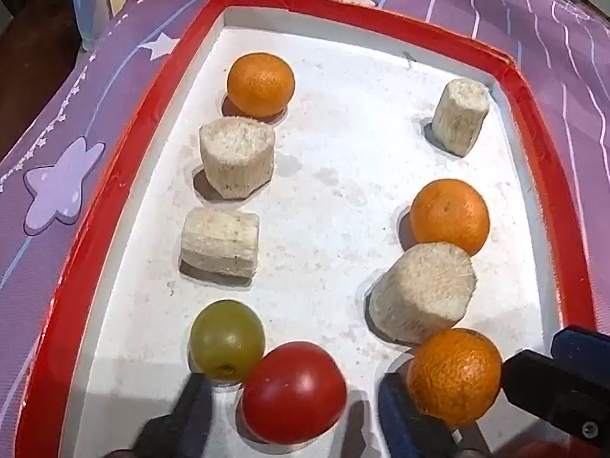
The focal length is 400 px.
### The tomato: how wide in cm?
3.4

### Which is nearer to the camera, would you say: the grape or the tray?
grape

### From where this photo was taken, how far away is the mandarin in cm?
11.5

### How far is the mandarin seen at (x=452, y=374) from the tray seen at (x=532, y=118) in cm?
17.6

